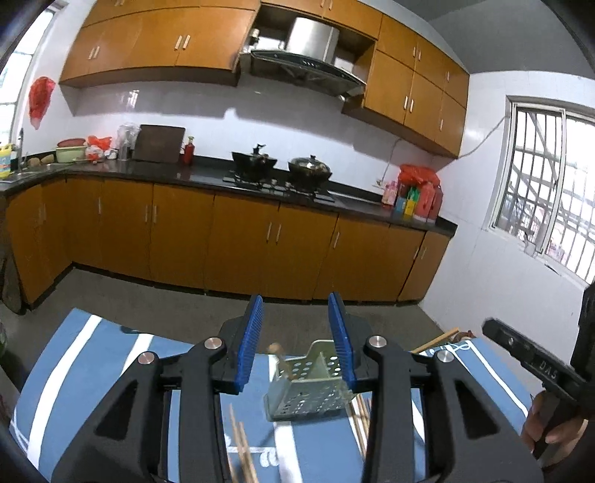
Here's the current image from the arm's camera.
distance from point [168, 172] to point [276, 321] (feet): 3.8
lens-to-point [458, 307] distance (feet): 5.0
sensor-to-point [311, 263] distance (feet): 5.0
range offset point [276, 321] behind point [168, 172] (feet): 0.7
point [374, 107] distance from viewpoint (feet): 4.5
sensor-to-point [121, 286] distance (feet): 4.0
